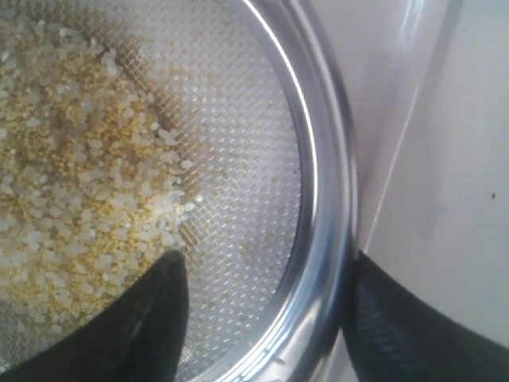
[INFO] sideways move to the wide shallow steel sieve seen at (269,166): Right: 0.004 m.
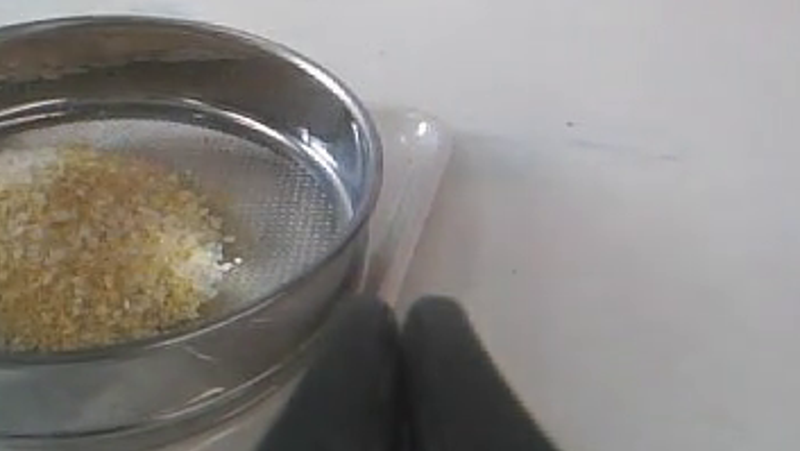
[INFO] sideways move to the wide shallow steel sieve seen at (264,132): Left: 0.046 m.
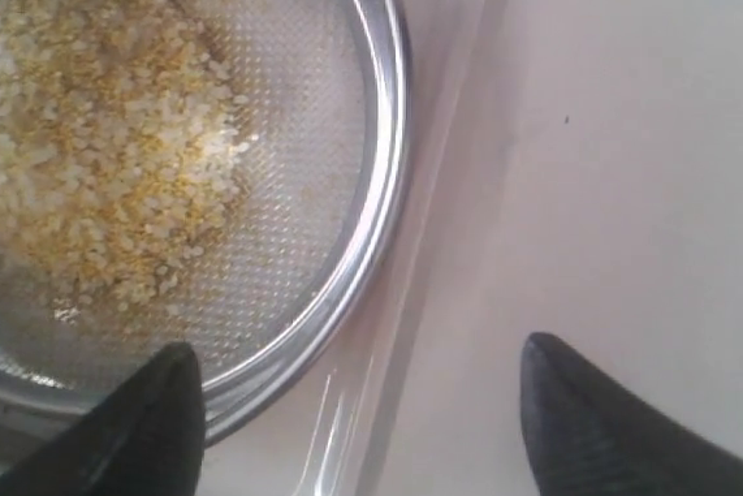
[INFO] sideways move to the sieve seen at (296,7): Left: 0.017 m.
